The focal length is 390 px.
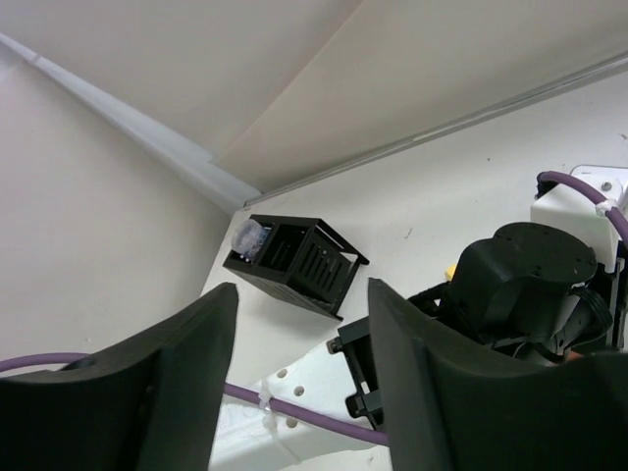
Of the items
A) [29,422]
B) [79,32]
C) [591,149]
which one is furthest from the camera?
[79,32]

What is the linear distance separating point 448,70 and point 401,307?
613 millimetres

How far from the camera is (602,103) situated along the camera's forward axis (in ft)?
1.660

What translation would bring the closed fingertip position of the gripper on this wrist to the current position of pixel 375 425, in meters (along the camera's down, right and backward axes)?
(0.094, 0.041, -0.085)

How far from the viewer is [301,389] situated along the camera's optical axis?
0.856 feet

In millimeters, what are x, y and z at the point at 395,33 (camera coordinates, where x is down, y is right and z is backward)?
(-308, 121, -580)

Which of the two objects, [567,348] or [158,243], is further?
[158,243]

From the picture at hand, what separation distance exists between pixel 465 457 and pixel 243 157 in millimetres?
940

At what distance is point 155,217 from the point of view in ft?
3.197

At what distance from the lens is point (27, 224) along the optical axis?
0.750 m

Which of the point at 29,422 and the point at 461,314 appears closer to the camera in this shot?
the point at 29,422

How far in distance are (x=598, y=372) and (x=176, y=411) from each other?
8.0 centimetres

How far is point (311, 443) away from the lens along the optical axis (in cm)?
24.8

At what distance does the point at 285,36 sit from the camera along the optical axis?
0.635 metres

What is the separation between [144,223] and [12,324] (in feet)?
1.132

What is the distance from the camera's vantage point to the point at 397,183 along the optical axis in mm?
684

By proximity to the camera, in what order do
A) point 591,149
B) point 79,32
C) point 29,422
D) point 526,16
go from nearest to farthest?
point 29,422 < point 591,149 < point 526,16 < point 79,32

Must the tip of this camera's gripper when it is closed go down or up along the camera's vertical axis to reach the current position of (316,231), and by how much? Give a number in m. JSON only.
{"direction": "up", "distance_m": 0.030}

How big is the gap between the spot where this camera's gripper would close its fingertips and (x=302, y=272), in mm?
395

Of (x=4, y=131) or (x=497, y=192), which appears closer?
(x=497, y=192)

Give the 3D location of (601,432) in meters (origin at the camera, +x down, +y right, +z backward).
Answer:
(0.016, 0.024, -0.033)

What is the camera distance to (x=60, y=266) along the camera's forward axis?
0.778 metres

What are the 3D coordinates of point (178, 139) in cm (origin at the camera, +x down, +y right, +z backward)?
(-25.7, -35.9, -100.5)

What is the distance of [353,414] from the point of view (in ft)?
0.766

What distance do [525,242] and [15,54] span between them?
40.51 inches

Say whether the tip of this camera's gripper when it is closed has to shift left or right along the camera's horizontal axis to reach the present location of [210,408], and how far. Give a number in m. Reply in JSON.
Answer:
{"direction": "left", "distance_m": 0.025}

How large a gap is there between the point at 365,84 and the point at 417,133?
143mm
